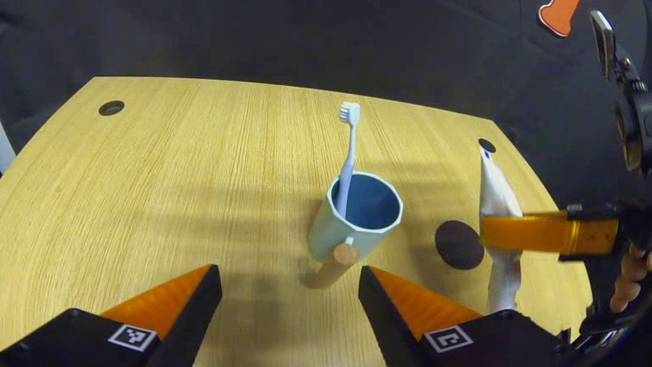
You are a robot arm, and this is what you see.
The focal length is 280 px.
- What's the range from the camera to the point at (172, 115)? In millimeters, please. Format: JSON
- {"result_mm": 411}
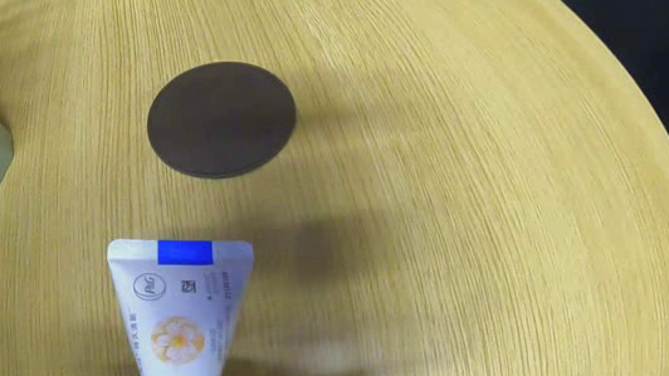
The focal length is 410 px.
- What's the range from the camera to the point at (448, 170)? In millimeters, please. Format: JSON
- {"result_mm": 243}
